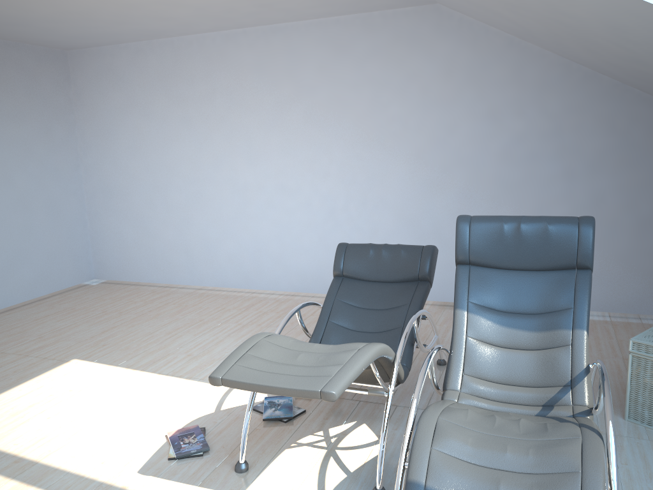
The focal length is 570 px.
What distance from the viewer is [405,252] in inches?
158

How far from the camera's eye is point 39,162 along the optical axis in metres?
6.63

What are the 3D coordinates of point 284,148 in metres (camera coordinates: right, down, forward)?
(-0.45, -1.04, 6.15)

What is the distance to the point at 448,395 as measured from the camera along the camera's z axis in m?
2.88

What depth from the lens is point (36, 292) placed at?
21.8 feet

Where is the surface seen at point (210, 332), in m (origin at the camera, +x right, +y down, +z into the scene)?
(-1.08, 0.82, 5.27)

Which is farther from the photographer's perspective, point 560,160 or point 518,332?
point 560,160

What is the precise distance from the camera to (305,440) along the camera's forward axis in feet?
10.8

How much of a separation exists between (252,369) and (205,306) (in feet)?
12.0

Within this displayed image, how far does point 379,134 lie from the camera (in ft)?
18.8

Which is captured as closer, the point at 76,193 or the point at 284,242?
the point at 284,242

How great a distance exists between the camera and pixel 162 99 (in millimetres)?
6598

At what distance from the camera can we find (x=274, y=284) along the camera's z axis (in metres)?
6.50

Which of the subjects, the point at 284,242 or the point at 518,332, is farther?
the point at 284,242

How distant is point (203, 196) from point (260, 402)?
11.2 ft

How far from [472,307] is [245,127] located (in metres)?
3.97

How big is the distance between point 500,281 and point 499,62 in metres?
2.86

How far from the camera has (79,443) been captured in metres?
3.36

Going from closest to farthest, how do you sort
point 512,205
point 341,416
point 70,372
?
point 341,416 → point 70,372 → point 512,205

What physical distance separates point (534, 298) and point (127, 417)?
8.61ft

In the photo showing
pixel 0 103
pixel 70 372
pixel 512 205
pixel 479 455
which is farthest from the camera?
pixel 0 103

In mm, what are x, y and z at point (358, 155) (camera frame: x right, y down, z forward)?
(327, -929, 5863)

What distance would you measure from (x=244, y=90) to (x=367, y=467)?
4.44 m
